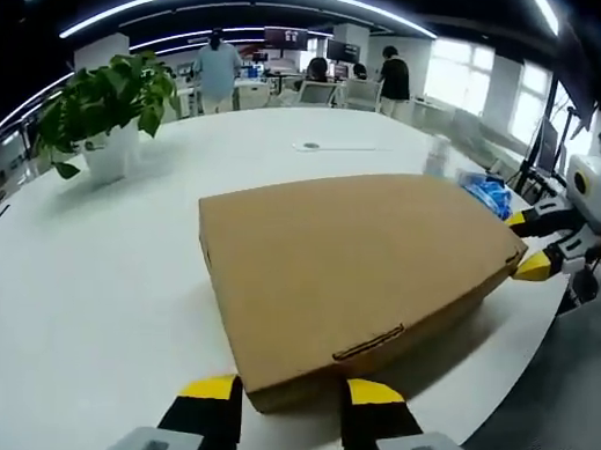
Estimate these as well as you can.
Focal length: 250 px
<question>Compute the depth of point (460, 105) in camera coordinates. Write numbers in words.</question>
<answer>Three hundred fifty-three centimetres</answer>
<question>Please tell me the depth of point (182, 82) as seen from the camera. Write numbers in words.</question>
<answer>Four hundred one centimetres</answer>
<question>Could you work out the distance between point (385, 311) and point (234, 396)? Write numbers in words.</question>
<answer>Eight centimetres</answer>
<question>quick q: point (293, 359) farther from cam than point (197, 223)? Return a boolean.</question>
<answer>False</answer>
